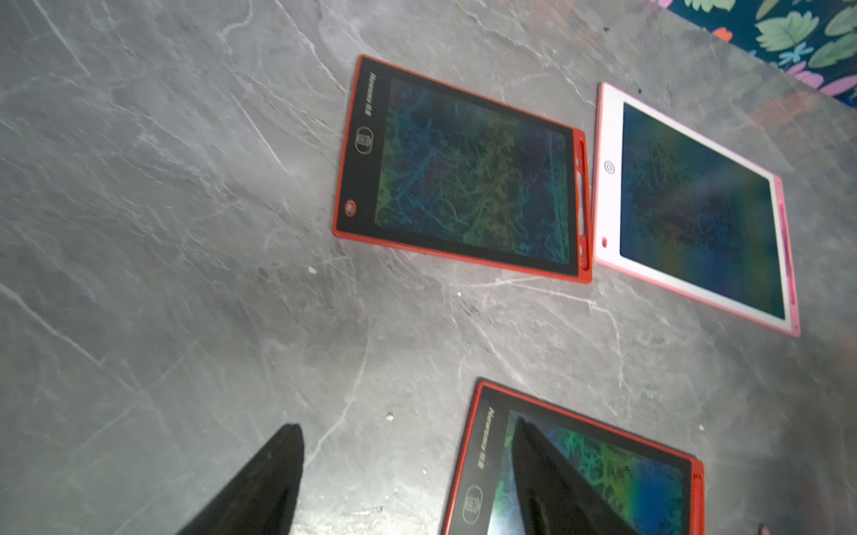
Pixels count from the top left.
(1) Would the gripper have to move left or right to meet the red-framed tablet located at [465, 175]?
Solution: Right, as far as I can tell.
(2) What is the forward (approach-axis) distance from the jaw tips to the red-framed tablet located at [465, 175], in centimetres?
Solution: Around 19.0 cm to go.
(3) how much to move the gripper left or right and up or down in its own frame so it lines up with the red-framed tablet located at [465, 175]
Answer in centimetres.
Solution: The gripper should go 4.0 cm right and 4.0 cm up.
